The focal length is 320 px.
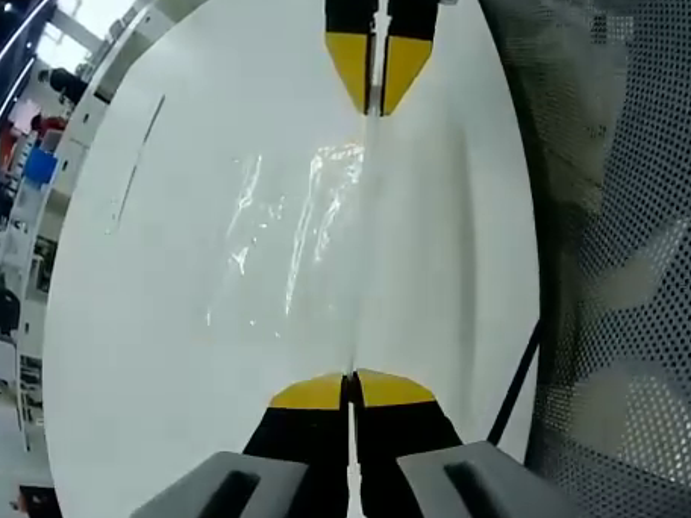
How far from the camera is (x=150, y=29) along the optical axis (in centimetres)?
198.2

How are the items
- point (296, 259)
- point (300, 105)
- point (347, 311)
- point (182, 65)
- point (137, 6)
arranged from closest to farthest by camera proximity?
point (347, 311) → point (296, 259) → point (300, 105) → point (182, 65) → point (137, 6)

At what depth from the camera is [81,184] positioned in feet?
2.491

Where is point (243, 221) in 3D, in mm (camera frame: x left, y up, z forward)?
(100, 35, 301)

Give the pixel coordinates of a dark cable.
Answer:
(517,382)

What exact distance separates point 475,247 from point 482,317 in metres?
0.045

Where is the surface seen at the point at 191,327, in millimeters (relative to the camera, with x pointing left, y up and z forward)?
(159, -75, 302)

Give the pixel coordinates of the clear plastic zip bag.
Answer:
(305, 240)

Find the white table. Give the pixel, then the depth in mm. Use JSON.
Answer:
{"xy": [184, 359], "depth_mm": 298}

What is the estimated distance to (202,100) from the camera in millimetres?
431

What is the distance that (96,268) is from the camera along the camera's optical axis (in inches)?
19.20

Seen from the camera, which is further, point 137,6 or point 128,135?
point 137,6

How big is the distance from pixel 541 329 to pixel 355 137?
0.686ft

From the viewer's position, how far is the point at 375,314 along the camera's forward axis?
8.52 inches

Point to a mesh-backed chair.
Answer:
(669, 208)

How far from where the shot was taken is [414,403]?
0.088 metres

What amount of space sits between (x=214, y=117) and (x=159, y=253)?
201 mm

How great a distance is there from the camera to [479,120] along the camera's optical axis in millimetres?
211

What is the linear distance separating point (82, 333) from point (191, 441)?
419 millimetres

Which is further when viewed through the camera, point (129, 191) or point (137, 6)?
point (137, 6)

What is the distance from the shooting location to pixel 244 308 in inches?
10.75
